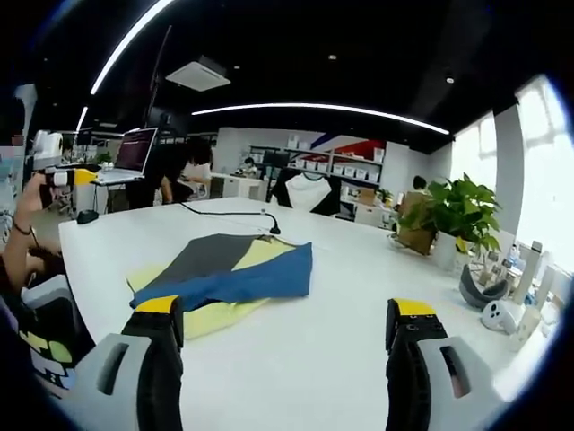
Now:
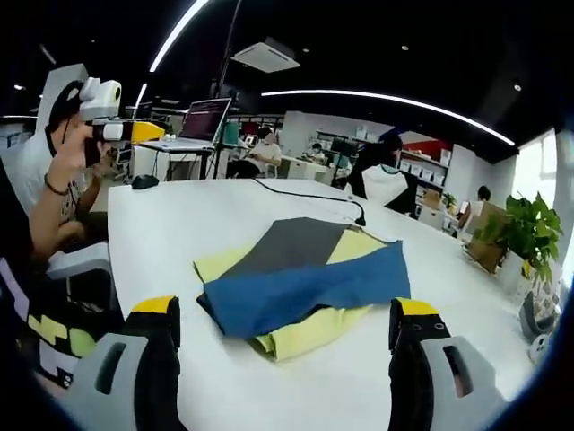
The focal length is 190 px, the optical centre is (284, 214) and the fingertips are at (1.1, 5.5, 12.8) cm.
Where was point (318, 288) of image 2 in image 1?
[216, 289]
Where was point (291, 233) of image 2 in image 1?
[204, 249]
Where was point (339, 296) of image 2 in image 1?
[232, 293]
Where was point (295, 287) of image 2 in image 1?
[200, 290]
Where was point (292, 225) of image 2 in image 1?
[206, 242]
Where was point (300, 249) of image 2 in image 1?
[209, 260]
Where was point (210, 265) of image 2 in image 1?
[138, 279]
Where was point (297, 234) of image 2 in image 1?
[209, 249]
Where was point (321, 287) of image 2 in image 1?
[218, 288]
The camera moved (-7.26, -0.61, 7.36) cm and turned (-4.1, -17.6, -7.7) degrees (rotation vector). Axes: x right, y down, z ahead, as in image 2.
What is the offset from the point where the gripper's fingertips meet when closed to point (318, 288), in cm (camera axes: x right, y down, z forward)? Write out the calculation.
Same point in image 1: (216, 289)
Lens distortion: too large to triangulate
Depth by eye ~ 21.2 cm
Right of the camera ~ 4.1 cm
Down from the camera ~ 8.9 cm
From the fingertips = (right, down, depth) - fingertips = (4.1, 8.9, 21.2) - (1.1, 5.5, 12.8) = (3.0, 3.4, 8.4) cm
Would the fingertips close on that exact spot? no
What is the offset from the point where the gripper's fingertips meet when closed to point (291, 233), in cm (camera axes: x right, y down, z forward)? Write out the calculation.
Same point in image 1: (204, 249)
Lens distortion: too large to triangulate
Depth by eye ~ 36.2 cm
Right of the camera ~ 1.2 cm
Down from the camera ~ 3.7 cm
From the fingertips = (right, down, depth) - fingertips = (1.2, 3.7, 36.2) - (1.1, 5.5, 12.8) = (0.1, -1.8, 23.4) cm
Would the fingertips close on that exact spot? no
